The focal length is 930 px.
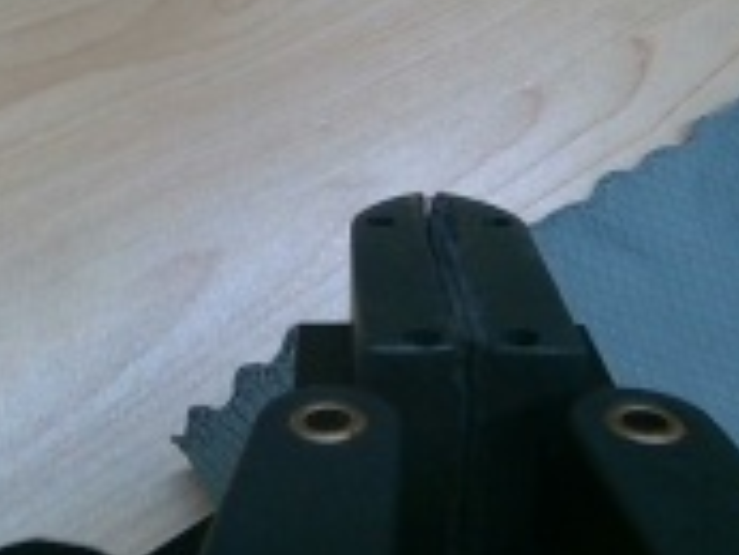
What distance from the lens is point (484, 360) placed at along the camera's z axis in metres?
0.084

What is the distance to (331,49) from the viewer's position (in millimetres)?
207

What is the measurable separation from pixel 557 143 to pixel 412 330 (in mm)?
129

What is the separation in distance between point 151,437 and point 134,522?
0.049 ft

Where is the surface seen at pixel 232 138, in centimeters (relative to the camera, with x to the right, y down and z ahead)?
(-2.9, -2.9, 19.2)

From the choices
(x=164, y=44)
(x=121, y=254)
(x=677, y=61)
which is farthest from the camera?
(x=677, y=61)

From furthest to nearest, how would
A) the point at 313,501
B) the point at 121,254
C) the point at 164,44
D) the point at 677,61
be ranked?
the point at 677,61
the point at 164,44
the point at 121,254
the point at 313,501

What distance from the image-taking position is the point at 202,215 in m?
0.184

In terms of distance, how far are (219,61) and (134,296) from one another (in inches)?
2.30

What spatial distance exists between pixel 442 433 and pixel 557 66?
149 mm

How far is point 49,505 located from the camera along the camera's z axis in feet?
0.512

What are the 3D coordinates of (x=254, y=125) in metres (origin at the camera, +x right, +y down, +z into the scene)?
(-0.025, -0.032, 0.195)

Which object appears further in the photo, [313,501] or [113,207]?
[113,207]

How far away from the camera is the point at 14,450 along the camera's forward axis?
0.522 ft

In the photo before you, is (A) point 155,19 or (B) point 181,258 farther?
(A) point 155,19

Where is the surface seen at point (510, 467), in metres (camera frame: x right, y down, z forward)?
(0.013, 0.017, 0.085)

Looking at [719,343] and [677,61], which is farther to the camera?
[677,61]

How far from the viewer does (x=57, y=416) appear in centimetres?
16.3

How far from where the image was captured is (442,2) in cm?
21.8

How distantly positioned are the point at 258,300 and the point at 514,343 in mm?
99

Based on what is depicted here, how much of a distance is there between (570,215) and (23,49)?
0.122 meters

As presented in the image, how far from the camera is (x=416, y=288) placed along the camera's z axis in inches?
3.71

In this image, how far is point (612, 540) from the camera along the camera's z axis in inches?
2.68
